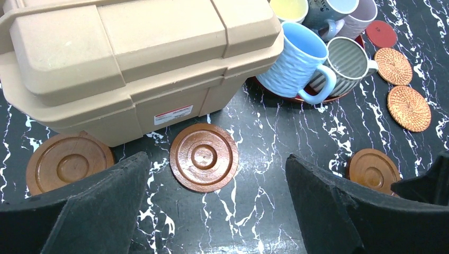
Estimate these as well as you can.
**From the viewpoint of someone looking out from the camera, is the dark brown ringed wooden coaster at (371, 169) on their left or right?**
right

**If you stood beside the camera facing the same way as the lens, which side is the dark brown ringed wooden coaster at (371, 169) on, right or left?**
right

